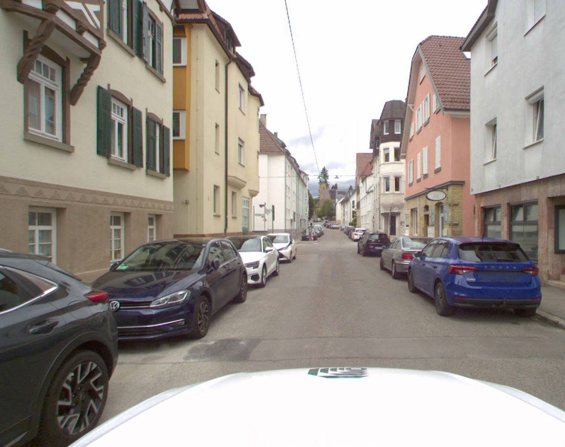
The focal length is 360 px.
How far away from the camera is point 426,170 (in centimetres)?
2093

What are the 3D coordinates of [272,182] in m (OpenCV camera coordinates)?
(-0.90, -4.55, 42.10)

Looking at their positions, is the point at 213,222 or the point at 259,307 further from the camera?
the point at 213,222

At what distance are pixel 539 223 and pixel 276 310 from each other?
7692 millimetres

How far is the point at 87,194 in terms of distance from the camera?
9110 millimetres

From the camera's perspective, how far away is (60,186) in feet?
27.2

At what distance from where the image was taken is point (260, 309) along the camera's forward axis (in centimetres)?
718

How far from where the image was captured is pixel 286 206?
43626 millimetres

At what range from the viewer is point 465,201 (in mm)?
16479

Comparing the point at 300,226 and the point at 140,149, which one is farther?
the point at 300,226

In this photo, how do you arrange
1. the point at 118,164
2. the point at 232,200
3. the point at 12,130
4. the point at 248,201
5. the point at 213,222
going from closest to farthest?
the point at 12,130 → the point at 118,164 → the point at 213,222 → the point at 232,200 → the point at 248,201

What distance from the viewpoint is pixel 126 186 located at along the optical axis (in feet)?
35.2

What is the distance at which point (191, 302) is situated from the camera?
5.29 m

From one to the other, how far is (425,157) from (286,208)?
2473 cm

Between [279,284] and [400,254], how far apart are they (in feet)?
12.7

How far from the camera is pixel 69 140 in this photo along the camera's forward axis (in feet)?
28.1

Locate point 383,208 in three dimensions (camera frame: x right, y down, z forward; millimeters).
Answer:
(11972, -1673, 41120)

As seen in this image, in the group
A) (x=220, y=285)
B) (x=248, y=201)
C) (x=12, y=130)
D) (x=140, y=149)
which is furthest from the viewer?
(x=248, y=201)

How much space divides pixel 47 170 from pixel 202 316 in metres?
4.83

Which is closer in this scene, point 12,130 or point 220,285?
point 220,285

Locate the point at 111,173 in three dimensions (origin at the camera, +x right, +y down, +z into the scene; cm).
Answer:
(-431, -125, 1007)

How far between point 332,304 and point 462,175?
12.5 meters

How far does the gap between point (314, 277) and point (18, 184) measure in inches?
311
